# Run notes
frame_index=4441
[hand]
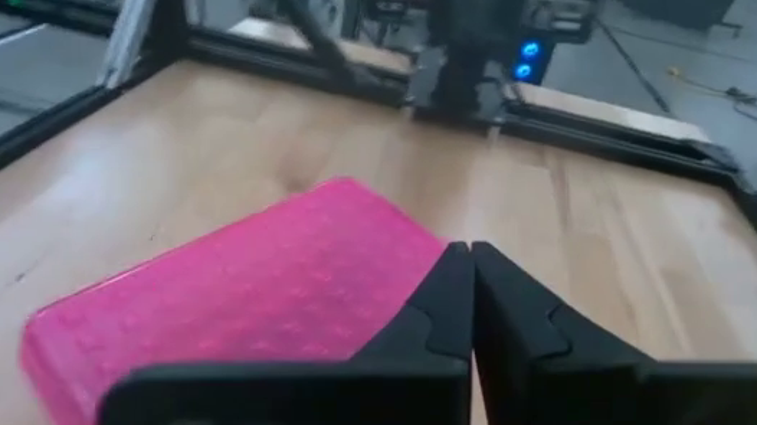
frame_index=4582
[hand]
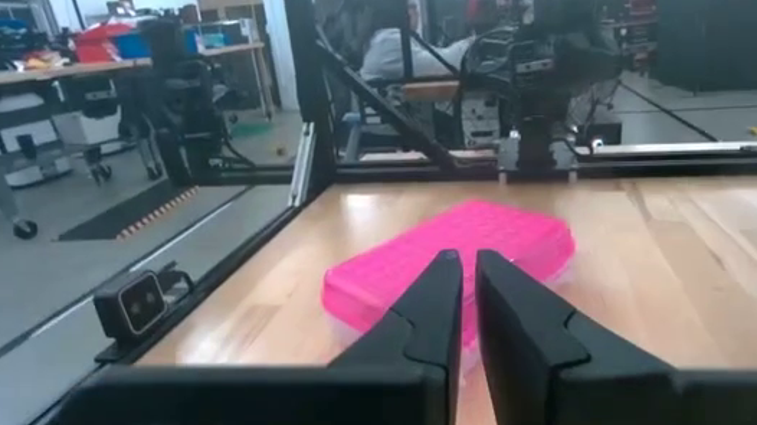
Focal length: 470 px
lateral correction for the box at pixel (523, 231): Right
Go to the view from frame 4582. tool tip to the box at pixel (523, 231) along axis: 28.8 cm
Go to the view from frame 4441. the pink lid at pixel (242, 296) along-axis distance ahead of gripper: 11.1 cm
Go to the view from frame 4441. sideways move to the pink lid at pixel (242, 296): Left by 10.6 cm
